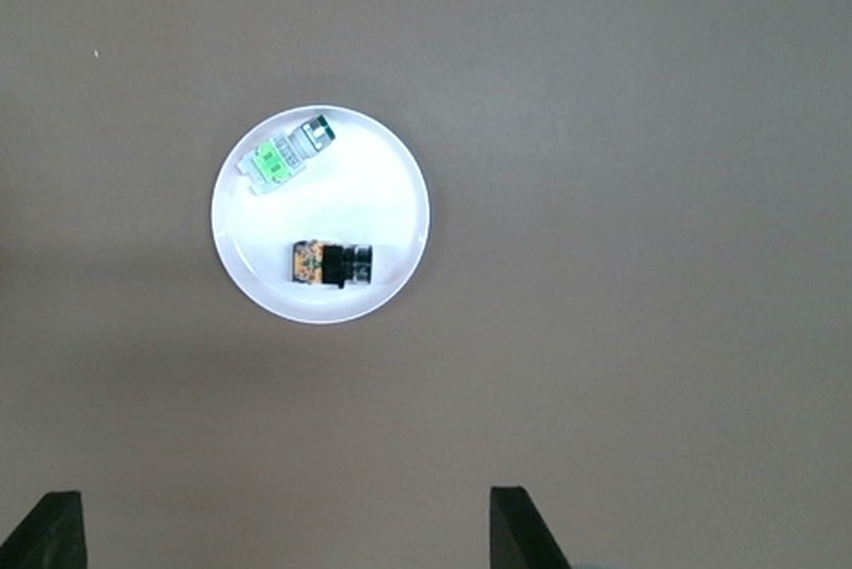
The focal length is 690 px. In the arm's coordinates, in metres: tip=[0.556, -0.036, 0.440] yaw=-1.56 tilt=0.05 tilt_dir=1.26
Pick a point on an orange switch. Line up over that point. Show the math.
Orange switch: at (332, 264)
Going straight down, the gripper lands at: (339, 272)
Error right in the image: about -0.006 m
Error up in the image: about 0.006 m
Image right, in the arm's axes = (cos(yaw), sin(yaw)) = (cos(-1.56), sin(-1.56)) = (0.011, -1.000)
Image up, in the arm's axes = (-sin(yaw), cos(yaw)) = (1.000, 0.011)
Move = error right * image right + error up * image up = -0.006 * (0.011, -1.000) + 0.006 * (1.000, 0.011) = (0.006, 0.006) m
Target = tip + move = (0.556, -0.036) + (0.006, 0.006) = (0.562, -0.030) m
Distance to move = sqrt(0.006^2 + 0.006^2) = 0.008 m
Lined up before moving (within 0.02 m)? 0.008 < 0.02, so yes
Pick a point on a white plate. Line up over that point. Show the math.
White plate: at (403, 234)
Going straight down, the gripper lands at: (339, 272)
Error right in the image: about 0.054 m
Error up in the image: about 0.030 m
Image right, in the arm's axes = (cos(yaw), sin(yaw)) = (cos(-1.56), sin(-1.56)) = (0.011, -1.000)
Image up, in the arm's axes = (-sin(yaw), cos(yaw)) = (1.000, 0.011)
Move = error right * image right + error up * image up = 0.054 * (0.011, -1.000) + 0.030 * (1.000, 0.011) = (0.031, -0.054) m
Target = tip + move = (0.556, -0.036) + (0.031, -0.054) = (0.587, -0.090) m
Distance to move = sqrt(0.031^2 + (-0.054)^2) = 0.062 m
Lined up before moving (within 0.02 m)? 0.062 >= 0.02, so no
